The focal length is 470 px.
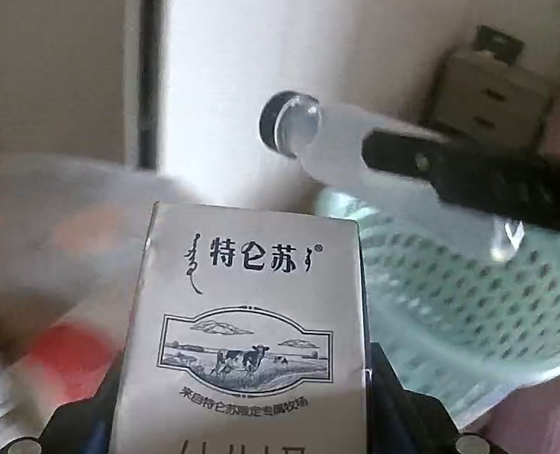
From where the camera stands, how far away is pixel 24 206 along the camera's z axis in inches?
10.32

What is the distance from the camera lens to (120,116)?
652mm

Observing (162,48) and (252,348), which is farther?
(162,48)

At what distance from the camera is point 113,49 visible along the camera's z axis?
595 mm

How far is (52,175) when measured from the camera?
0.289 meters

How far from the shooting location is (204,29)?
0.615 meters

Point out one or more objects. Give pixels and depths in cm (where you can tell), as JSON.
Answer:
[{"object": "mint green basket", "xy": [465, 302]}, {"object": "silver-white milk carton", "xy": [244, 348], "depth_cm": 9.6}]

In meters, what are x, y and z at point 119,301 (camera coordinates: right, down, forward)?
(-0.079, 0.037, 0.221)

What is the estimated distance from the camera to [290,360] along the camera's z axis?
0.095 m

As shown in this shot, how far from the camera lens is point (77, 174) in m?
0.295

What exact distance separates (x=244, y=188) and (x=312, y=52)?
331mm

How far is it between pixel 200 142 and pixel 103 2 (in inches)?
10.98

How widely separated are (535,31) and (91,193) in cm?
232.2

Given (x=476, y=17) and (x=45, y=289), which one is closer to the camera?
(x=45, y=289)

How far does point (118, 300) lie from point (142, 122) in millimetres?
478

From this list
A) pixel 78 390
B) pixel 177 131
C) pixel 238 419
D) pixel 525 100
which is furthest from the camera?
pixel 525 100

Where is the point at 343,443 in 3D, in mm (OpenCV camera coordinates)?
(13, 43, 85)

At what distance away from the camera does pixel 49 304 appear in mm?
212
